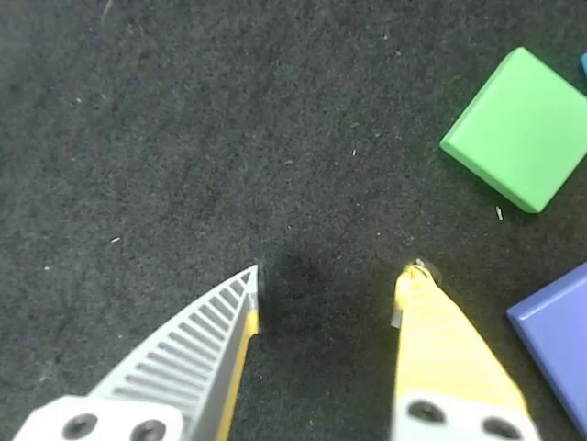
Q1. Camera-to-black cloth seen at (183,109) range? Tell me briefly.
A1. Approximately 13.0 centimetres.

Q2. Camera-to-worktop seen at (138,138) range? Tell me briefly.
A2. Approximately 13.1 centimetres.

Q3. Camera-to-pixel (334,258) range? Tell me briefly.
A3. Approximately 13.1 centimetres.

